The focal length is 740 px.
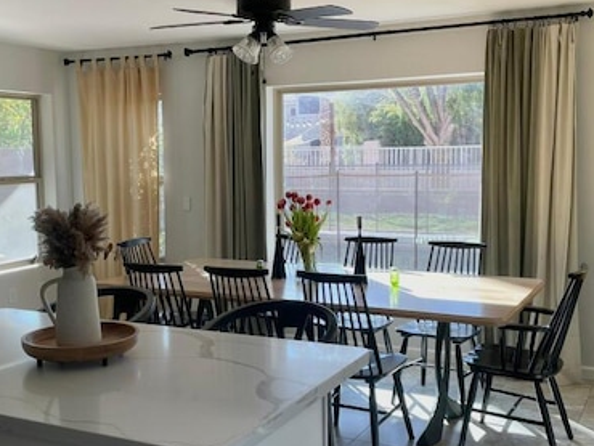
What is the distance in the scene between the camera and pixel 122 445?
1428 millimetres

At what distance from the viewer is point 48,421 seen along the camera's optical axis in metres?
1.53

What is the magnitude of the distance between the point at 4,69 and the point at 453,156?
12.1ft

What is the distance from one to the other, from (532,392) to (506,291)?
1.08 m

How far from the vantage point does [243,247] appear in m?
5.82

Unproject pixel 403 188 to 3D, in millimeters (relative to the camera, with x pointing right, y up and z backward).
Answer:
(799, 260, -5573)

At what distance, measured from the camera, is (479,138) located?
5304mm

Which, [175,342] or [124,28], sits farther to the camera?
[124,28]

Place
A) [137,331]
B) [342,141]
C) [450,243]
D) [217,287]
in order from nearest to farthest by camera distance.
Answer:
[137,331] < [217,287] < [450,243] < [342,141]

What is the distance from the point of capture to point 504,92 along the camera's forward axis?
194 inches

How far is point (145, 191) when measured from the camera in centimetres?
629

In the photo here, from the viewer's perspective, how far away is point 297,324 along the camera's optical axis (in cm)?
286

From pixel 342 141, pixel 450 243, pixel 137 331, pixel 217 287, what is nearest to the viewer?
pixel 137 331

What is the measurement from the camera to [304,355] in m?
2.07

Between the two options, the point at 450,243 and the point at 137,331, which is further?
the point at 450,243

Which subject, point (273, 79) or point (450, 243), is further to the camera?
point (273, 79)

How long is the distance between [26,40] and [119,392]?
4.90m

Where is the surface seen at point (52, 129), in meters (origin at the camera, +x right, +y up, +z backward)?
(-2.20, 0.84, -6.52)

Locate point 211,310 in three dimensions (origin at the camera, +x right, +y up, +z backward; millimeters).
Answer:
(-520, -528, -4429)

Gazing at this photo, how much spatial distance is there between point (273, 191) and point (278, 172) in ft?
0.53

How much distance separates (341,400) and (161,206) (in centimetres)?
269

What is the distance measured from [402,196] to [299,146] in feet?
3.09

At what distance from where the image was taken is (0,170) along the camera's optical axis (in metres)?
6.14
